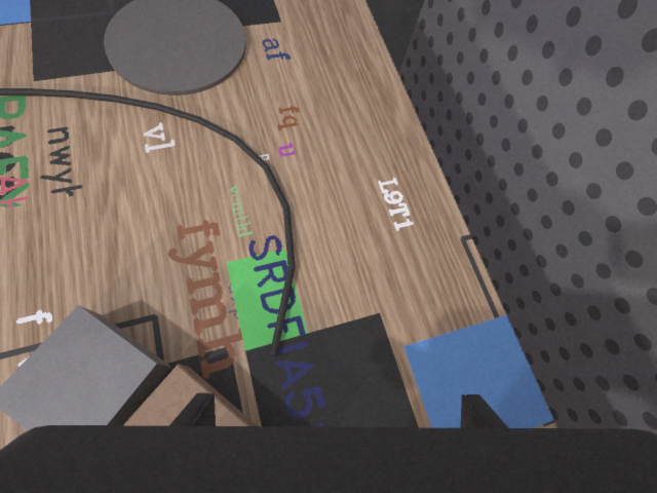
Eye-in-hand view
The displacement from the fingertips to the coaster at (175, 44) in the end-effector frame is 11.8 cm to the left, 17.6 cm up and 17.8 cm forward.
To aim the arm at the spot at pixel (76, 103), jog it 17.5 cm to the left and 12.9 cm up.
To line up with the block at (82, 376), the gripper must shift left.
